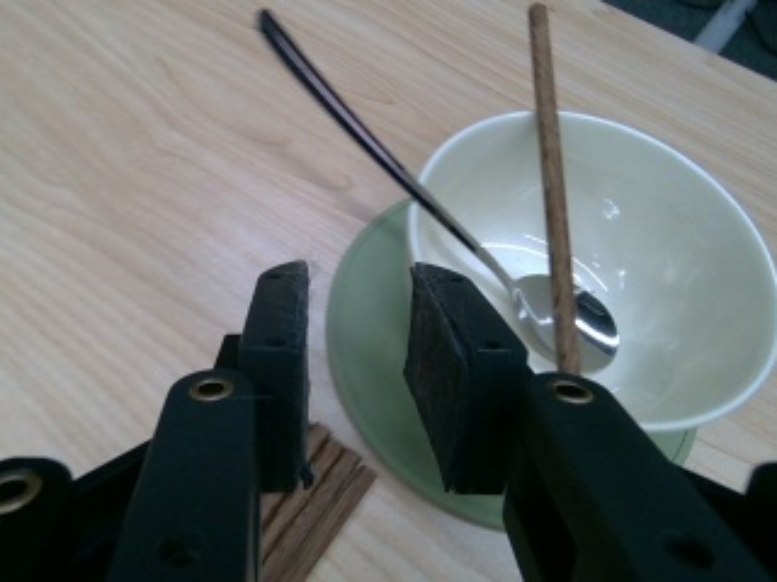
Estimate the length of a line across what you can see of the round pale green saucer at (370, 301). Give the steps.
Physical size ≈ 11.7 cm
Opposite edges: (355, 243), (438, 504)
Size in the image = √((438 - 355)² + (504 - 243)²) = 274 px
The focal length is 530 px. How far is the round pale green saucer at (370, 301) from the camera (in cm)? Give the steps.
Depth = focal length · physical size / size in the image = 530 · 11.7 / 274 = 22.6 cm
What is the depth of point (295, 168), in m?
0.27
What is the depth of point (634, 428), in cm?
6.4
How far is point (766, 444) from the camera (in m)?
0.22
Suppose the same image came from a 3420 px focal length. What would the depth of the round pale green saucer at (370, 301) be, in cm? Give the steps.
Depth = focal length · physical size / size in the image = 3420 · 11.7 / 274 = 146.0 cm
